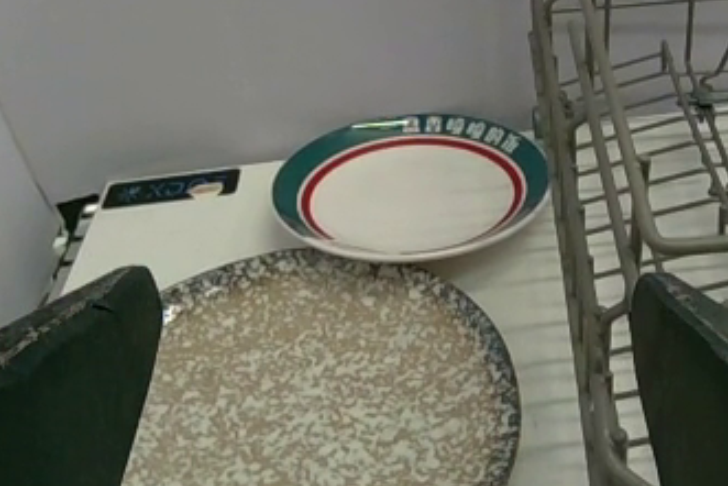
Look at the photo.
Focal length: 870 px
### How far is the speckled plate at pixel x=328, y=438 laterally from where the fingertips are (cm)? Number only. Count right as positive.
-4.6

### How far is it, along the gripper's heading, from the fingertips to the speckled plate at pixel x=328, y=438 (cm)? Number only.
11.4

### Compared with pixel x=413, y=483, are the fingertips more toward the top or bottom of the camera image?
top

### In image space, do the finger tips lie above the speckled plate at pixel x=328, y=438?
yes

